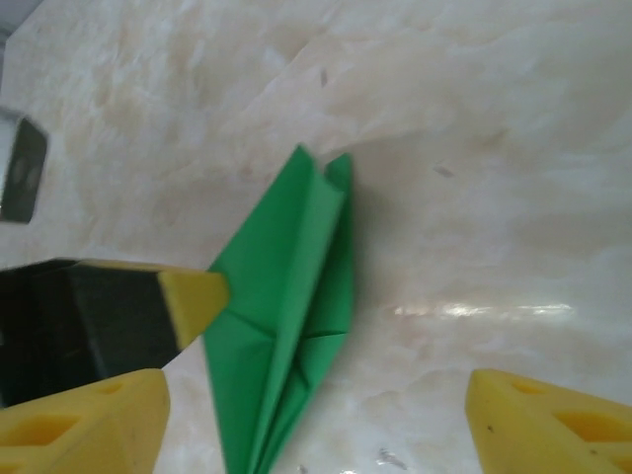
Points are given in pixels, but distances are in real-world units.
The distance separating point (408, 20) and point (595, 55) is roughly 9 centimeters.
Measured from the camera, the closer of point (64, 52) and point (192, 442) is point (192, 442).
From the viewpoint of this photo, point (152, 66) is 34 centimeters away.
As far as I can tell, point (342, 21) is 23 centimeters from the camera.
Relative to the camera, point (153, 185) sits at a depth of 32 centimeters.
